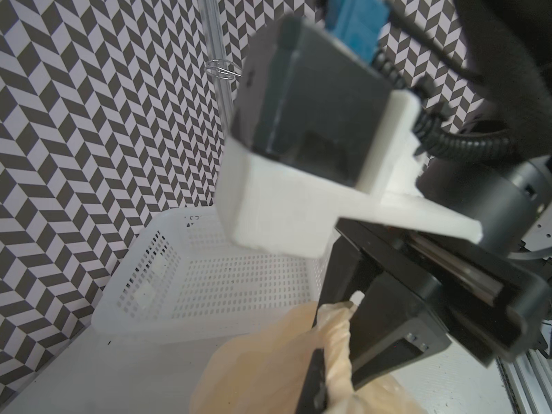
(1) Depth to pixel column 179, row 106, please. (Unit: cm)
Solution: ~58.4 centimetres
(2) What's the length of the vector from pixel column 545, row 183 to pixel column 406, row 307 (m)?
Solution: ~0.084 metres
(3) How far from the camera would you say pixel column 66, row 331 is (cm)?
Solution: ~44.3 centimetres
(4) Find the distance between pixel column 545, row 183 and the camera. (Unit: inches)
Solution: ~3.4 inches
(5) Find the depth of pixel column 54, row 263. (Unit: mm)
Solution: ~416 millimetres
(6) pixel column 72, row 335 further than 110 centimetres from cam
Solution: no
